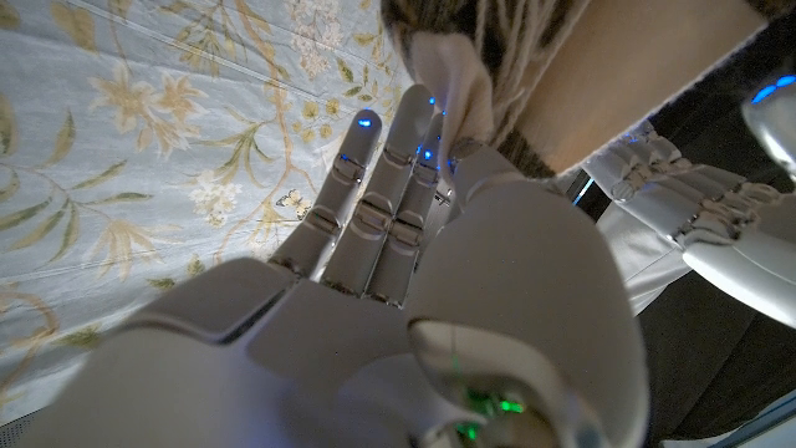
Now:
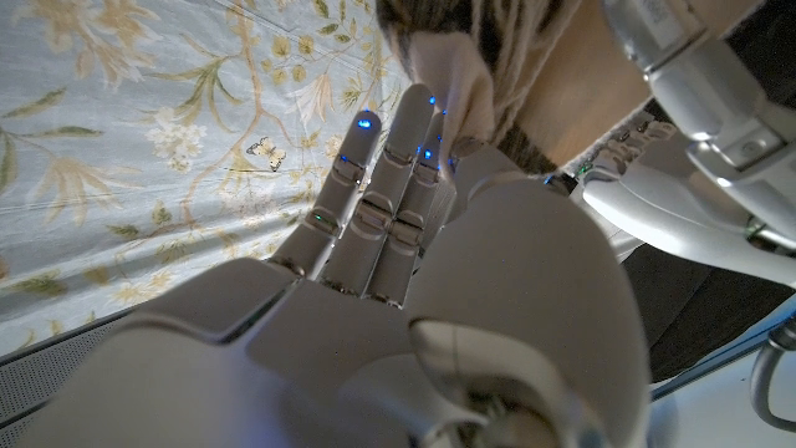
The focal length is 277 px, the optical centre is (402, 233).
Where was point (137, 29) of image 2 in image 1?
[189, 106]
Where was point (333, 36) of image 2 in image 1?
[357, 97]
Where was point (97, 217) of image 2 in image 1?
[139, 271]
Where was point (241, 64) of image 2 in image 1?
[275, 127]
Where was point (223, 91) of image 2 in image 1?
[258, 152]
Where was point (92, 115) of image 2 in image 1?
[145, 181]
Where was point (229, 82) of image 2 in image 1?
[263, 144]
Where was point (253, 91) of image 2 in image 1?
[284, 150]
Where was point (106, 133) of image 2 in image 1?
[155, 196]
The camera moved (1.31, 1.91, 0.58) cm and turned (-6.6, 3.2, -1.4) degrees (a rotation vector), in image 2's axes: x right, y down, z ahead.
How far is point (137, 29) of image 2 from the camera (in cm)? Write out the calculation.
Match in image 1: (189, 106)
Lens distortion: small, but non-square pixels can throw off triangulation
Depth by eye ≈ 32.4 cm
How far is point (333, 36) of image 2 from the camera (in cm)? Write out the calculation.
Match in image 1: (357, 97)
Lens distortion: small, but non-square pixels can throw off triangulation
Depth by eye ≈ 51.6 cm
